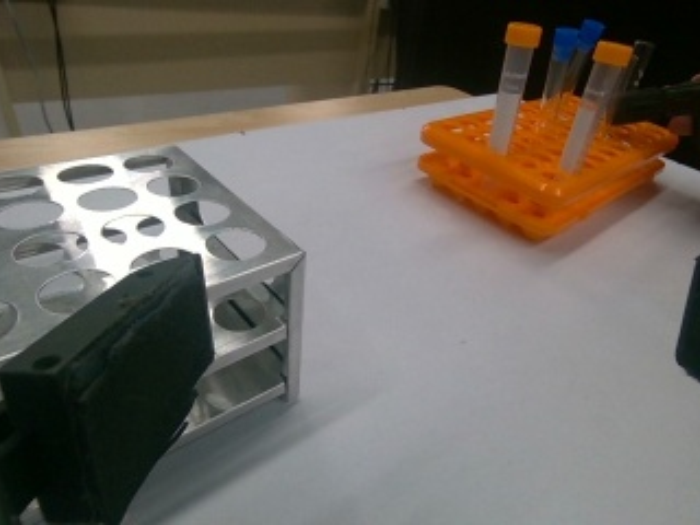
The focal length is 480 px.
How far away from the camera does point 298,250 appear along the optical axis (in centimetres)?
16.2

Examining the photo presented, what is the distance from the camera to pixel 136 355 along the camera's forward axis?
6.9 centimetres

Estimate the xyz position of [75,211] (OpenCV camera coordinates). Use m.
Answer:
(-0.091, -0.017, 0.167)

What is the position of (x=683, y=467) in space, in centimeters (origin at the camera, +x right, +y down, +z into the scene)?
(14.3, 8.8, 18.9)

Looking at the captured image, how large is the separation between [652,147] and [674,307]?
0.566 feet

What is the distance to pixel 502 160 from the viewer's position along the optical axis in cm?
31.7

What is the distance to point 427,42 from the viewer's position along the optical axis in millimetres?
1433

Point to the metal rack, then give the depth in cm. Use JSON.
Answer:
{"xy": [95, 235], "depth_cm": 15.6}

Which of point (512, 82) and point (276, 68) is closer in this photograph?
point (512, 82)

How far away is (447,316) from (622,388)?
0.09 m

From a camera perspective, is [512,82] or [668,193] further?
[668,193]

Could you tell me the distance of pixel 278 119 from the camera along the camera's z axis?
525 mm

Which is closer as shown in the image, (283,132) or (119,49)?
(283,132)

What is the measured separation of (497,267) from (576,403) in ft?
0.35

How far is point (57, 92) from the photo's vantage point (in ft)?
4.46

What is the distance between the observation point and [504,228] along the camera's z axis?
1.113 feet

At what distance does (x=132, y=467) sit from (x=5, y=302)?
8.6 cm

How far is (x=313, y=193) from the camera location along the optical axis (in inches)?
13.89
